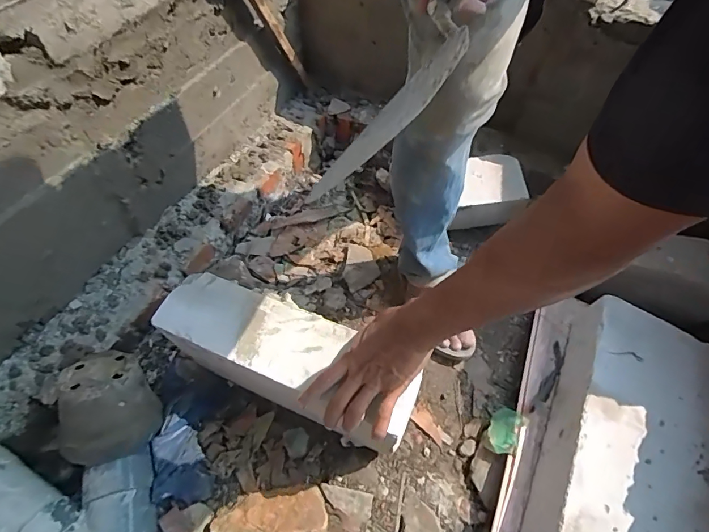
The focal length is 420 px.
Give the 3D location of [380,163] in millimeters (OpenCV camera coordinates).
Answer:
(63, -254, 1050)

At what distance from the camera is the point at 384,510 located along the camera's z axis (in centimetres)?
62.6

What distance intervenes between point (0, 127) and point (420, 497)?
764 millimetres

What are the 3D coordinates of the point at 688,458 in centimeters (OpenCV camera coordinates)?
(46.4, 26.8, 60.0)

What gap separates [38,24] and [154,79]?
195mm

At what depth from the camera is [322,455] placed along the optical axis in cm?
65.5

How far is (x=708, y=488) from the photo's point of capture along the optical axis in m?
0.585

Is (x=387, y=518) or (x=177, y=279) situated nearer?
(x=387, y=518)

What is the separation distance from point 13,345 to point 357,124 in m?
0.820

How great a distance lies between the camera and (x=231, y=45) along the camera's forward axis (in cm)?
82.9

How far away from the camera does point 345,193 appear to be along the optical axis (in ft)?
3.384

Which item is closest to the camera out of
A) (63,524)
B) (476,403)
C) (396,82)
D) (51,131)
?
(63,524)

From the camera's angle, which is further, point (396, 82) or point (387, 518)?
point (396, 82)

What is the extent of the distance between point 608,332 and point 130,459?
747 mm

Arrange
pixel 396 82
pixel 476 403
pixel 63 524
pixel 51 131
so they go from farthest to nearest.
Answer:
pixel 396 82, pixel 476 403, pixel 51 131, pixel 63 524

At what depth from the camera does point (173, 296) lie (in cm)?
58.8

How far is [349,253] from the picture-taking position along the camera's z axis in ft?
2.939

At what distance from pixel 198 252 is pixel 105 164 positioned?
0.217 m

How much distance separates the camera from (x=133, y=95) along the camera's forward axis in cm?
68.7

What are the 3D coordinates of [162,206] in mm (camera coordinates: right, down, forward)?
(-381, -119, 831)

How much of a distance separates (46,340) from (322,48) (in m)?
0.843

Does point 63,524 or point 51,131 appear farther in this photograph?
point 51,131

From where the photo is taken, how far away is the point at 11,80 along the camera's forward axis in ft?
1.726
